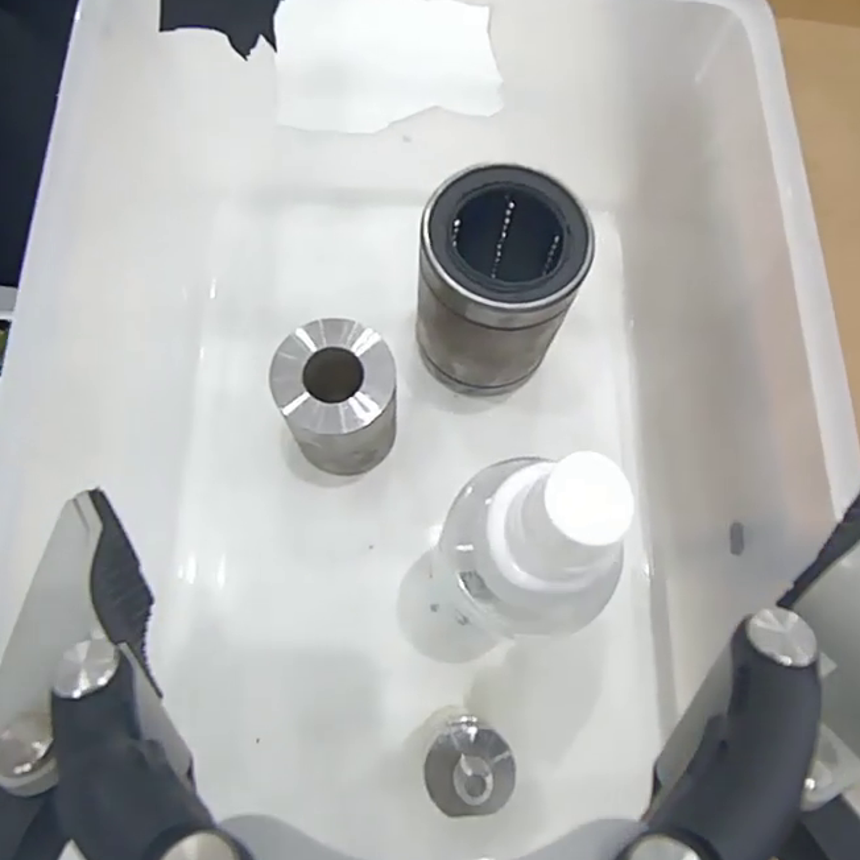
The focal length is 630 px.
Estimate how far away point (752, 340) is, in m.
0.175
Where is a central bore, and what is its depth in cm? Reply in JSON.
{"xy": [334, 391], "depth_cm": 19.7}
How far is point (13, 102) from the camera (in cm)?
41.2
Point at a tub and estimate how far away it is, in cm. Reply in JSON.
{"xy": [48, 306], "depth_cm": 14.8}
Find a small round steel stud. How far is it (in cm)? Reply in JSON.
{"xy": [466, 767], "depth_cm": 16.0}
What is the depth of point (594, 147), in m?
0.239
